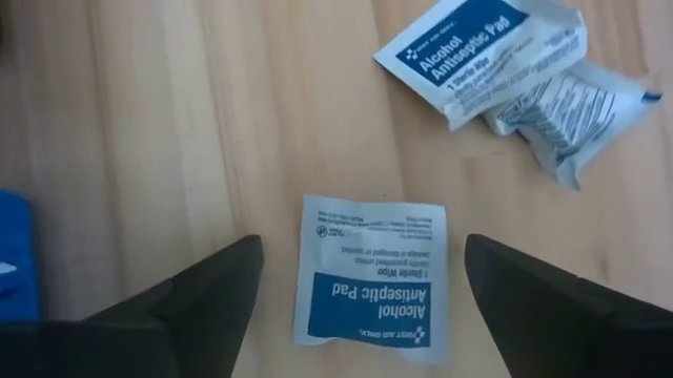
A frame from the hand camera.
Question: For alignment with the white printed packet located at (372, 281), how much vertical motion in the tool frame does the gripper need? Answer in a sentence.
Answer: In the eye-in-hand camera, the up/down gap between the gripper's aim and the white printed packet located at (372, 281) is 0.008 m down.

Question: How far is the white printed packet located at (372, 281) displaced sideways from the gripper fingers? Answer in a sentence.
Answer: Compared with the fingertips, the white printed packet located at (372, 281) sits off to the side by 0.001 m right.

